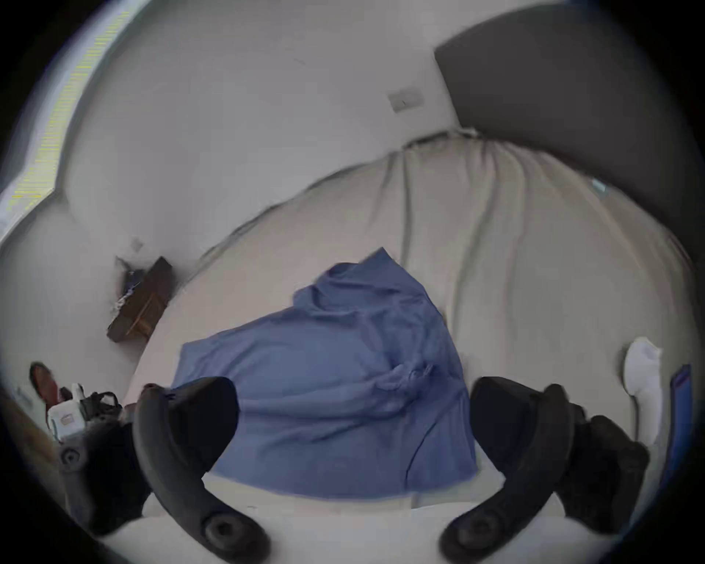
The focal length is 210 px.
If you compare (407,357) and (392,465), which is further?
(407,357)

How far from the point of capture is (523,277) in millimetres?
241

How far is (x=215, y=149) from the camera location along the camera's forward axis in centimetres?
86.0

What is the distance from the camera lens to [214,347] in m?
0.46

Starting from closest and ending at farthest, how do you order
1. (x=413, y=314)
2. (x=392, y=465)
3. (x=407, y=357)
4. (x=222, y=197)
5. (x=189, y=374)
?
(x=392, y=465)
(x=407, y=357)
(x=413, y=314)
(x=189, y=374)
(x=222, y=197)

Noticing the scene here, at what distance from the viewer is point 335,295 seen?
1.316ft

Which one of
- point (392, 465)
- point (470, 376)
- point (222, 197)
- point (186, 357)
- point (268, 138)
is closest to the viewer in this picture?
point (392, 465)

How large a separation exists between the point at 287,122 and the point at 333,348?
3.615 feet

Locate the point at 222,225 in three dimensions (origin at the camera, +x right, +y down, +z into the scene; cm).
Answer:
(-86.2, -38.0, 117.9)

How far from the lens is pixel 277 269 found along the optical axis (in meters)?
0.61

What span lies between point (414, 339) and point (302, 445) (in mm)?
208

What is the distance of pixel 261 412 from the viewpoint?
27.3 cm

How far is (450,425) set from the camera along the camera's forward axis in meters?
0.17

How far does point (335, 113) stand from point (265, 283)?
2.958 ft

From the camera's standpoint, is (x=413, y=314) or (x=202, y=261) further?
(x=202, y=261)

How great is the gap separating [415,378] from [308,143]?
113.4cm

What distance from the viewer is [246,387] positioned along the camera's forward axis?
32.3 cm

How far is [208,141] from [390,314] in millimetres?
1319

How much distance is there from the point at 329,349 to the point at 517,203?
490 mm

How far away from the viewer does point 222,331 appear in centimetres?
49.9

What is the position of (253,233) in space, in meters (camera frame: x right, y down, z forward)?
(-0.582, -0.289, 1.116)

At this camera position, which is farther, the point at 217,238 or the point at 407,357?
the point at 217,238

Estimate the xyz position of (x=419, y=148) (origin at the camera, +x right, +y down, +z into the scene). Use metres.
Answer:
(0.360, -0.722, 0.935)
